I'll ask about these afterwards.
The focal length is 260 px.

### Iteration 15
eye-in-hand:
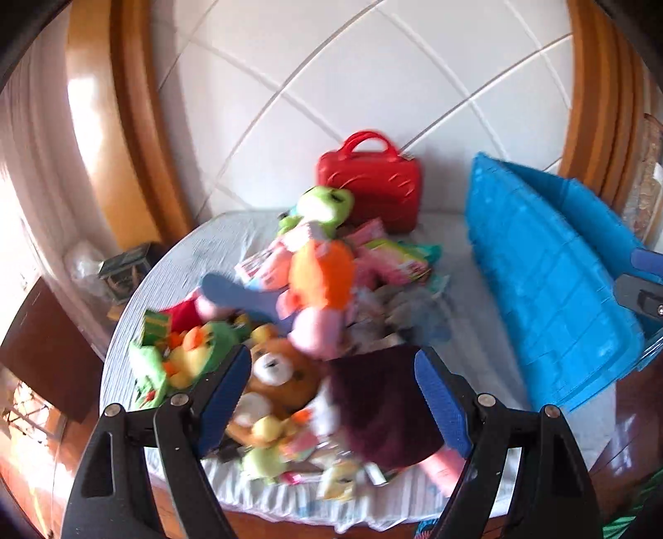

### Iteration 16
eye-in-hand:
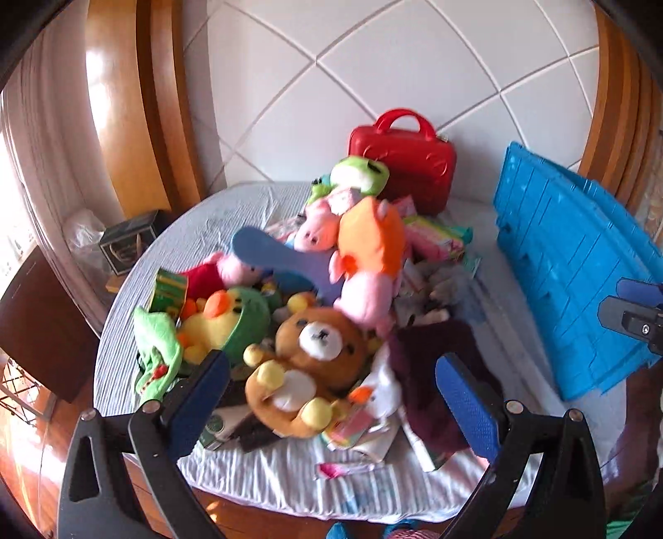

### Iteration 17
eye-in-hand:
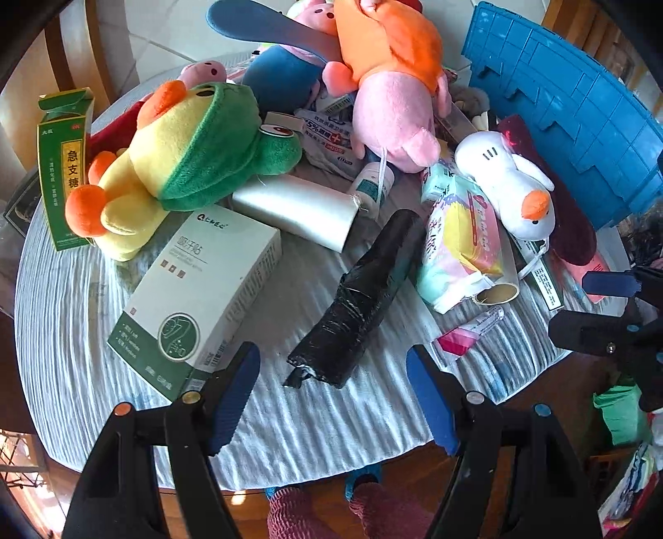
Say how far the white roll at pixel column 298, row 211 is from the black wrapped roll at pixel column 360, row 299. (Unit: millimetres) The real-world distance between the white roll at pixel column 298, row 211 and the black wrapped roll at pixel column 360, row 299 is approximately 79 millimetres.
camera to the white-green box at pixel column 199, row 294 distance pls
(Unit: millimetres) The depth of the white-green box at pixel column 199, row 294 is 149 millimetres.
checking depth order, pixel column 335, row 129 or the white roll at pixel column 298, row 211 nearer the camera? Pixel column 335, row 129 and the white roll at pixel column 298, row 211 differ in depth, and the closer of them is the white roll at pixel column 298, row 211.
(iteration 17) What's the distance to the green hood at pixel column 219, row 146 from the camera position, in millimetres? The distance from the camera to the green hood at pixel column 219, row 146 is 132 millimetres.
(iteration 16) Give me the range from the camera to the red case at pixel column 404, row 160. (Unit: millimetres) Along the camera's viewing axis, the red case at pixel column 404, row 160 is 586 millimetres out.
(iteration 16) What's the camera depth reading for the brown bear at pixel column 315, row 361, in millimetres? The brown bear at pixel column 315, row 361 sits 281 millimetres from the camera.
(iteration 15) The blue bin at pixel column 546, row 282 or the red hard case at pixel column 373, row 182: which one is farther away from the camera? Checking the blue bin at pixel column 546, row 282 against the red hard case at pixel column 373, row 182, the farther from the camera turns out to be the red hard case.
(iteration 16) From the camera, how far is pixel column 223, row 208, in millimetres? The distance between the lens and pixel column 223, row 208 is 745 millimetres.
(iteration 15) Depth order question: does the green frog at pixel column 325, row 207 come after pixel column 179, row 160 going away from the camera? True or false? False
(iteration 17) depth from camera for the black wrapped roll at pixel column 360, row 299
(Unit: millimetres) In camera coordinates, the black wrapped roll at pixel column 360, row 299 has a depth of 163 millimetres.
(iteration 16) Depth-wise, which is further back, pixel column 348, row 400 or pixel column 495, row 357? Of pixel column 348, row 400 and pixel column 495, row 357, the one farther from the camera is pixel column 495, row 357.
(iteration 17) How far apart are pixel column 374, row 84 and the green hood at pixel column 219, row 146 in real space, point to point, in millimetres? Going straight from pixel column 374, row 84 to the green hood at pixel column 219, row 146 covers 125 millimetres.
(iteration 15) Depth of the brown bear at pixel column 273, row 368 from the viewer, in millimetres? The depth of the brown bear at pixel column 273, row 368 is 316 millimetres.
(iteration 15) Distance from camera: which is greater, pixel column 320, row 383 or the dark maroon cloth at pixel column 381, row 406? Comparing the dark maroon cloth at pixel column 381, row 406 and pixel column 320, row 383, the more distant object is pixel column 320, row 383.
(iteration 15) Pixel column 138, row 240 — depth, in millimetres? From where the picture was taken, pixel column 138, row 240 is about 842 millimetres away.
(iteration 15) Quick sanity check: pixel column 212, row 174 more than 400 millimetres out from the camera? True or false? True
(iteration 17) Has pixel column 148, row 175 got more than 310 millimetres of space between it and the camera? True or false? False
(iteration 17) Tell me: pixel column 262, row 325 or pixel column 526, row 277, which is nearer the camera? Out of pixel column 262, row 325 and pixel column 526, row 277, closest to the camera is pixel column 262, row 325.
